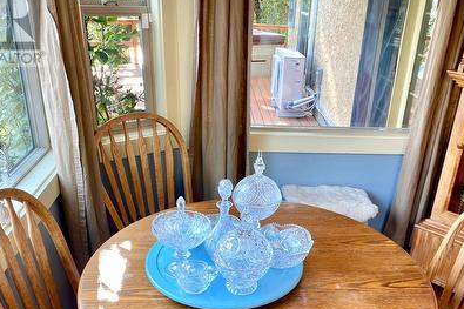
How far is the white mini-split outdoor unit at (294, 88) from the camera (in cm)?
237.3
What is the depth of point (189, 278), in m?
1.241
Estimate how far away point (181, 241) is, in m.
1.305
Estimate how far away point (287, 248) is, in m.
1.355
